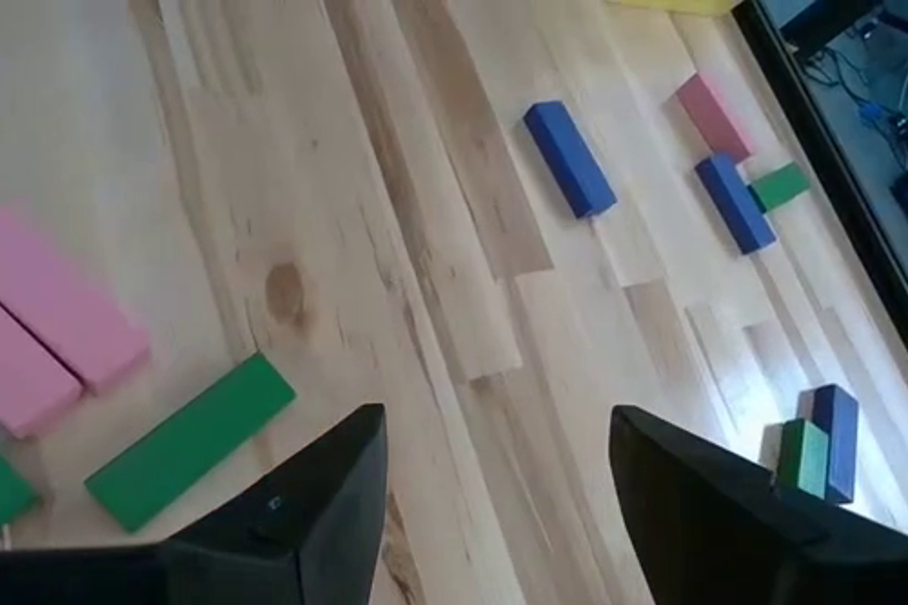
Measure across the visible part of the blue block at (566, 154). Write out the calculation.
True span ≈ 7.8 cm
Edges: (539, 104), (600, 214)
Span in pixels = √((600 - 539)² + (214 - 104)²) = 126 px
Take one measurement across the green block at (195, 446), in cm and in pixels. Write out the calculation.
True span ≈ 2.3 cm
Edges: (171, 416), (211, 465)
Span in pixels = √((211 - 171)² + (465 - 416)²) = 63 px
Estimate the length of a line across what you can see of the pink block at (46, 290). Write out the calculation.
True span ≈ 2.6 cm
Edges: (18, 321), (71, 264)
Span in pixels = √((71 - 18)² + (321 - 264)²) = 78 px
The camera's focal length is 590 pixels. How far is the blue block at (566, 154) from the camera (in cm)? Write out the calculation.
Distance = focal length · true span / span in pixels = 590 · 7.8 / 126 = 36.5 cm
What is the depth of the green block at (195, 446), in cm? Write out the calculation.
Distance = focal length · true span / span in pixels = 590 · 2.3 / 63 = 21.5 cm
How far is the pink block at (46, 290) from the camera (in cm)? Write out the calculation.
Distance = focal length · true span / span in pixels = 590 · 2.6 / 78 = 19.7 cm
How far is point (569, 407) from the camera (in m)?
0.308
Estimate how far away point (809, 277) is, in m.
0.449
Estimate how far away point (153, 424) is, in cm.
22.1
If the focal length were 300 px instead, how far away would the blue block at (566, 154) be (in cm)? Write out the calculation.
Distance = focal length · true span / span in pixels = 300 · 7.8 / 126 = 18.6 cm
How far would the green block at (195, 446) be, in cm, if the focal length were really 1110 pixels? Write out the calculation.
Distance = focal length · true span / span in pixels = 1110 · 2.3 / 63 = 40.5 cm
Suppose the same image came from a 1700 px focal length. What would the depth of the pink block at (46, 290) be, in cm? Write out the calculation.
Distance = focal length · true span / span in pixels = 1700 · 2.6 / 78 = 56.7 cm
